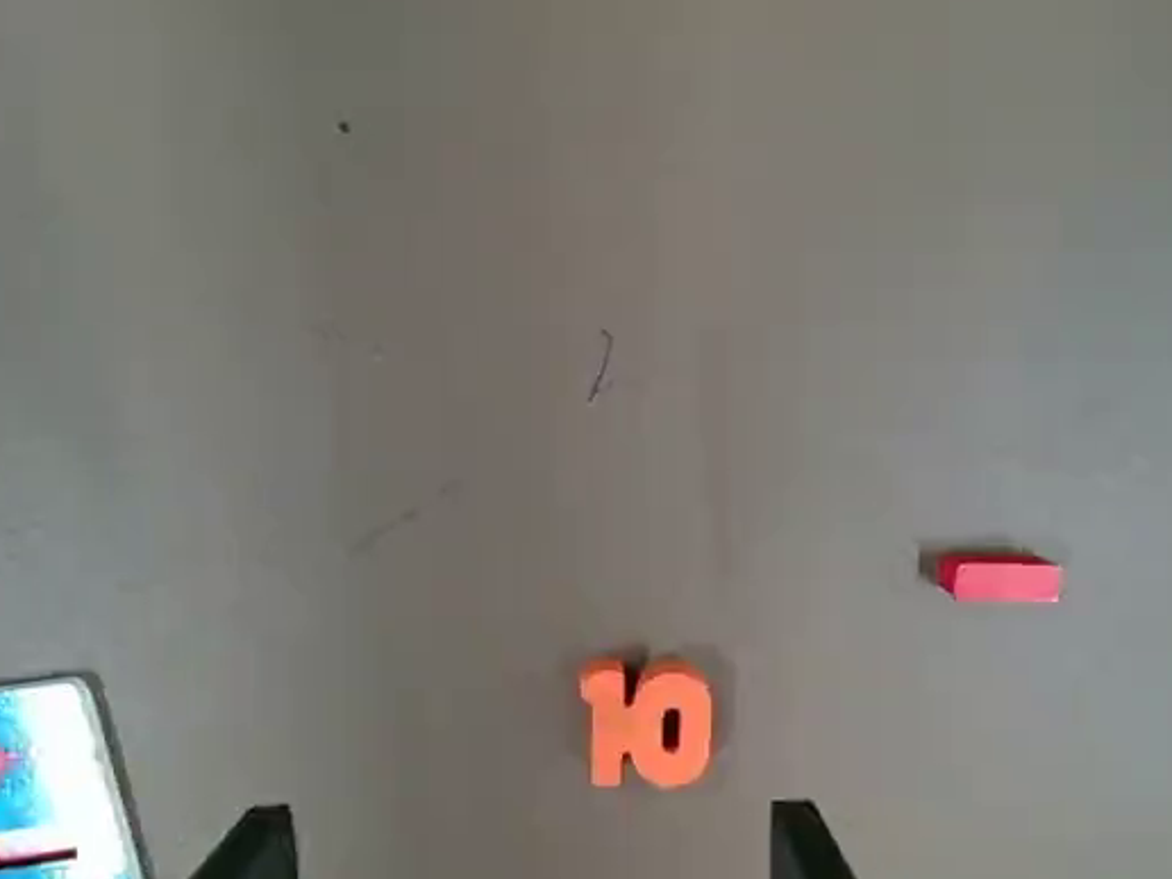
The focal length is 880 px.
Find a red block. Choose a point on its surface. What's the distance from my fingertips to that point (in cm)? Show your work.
Where the fingertips would meet: at (540, 818), depth: about 15.6 cm
Red block: at (1002, 580), depth: about 25.7 cm
Ahead = object depth - fingertip depth = 25.7 - 15.6 = 10.1 cm
Right of the fingertips: about 13.0 cm
Down from the fingertips: about -3.4 cm
Straight-line distance = sqrt(ahead^2 + right^2 + down^2) = sqrt(10.1^2 + 13.0^2 + (-3.4)^2) = 16.8 cm
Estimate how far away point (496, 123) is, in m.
0.246
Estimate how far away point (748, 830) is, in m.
0.283
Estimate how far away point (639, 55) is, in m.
0.242
